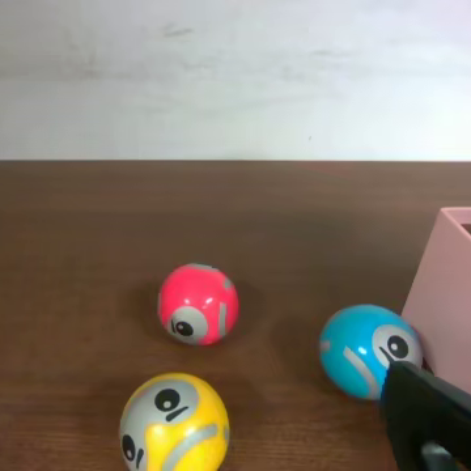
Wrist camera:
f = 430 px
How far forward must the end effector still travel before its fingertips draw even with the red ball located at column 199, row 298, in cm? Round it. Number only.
17
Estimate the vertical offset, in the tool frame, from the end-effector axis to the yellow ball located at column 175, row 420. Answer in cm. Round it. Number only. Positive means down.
10
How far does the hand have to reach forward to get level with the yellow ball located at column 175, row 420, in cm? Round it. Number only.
7
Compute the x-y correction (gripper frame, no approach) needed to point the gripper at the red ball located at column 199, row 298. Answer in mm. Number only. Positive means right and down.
[10, 94]
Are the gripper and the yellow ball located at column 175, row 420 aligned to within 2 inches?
No
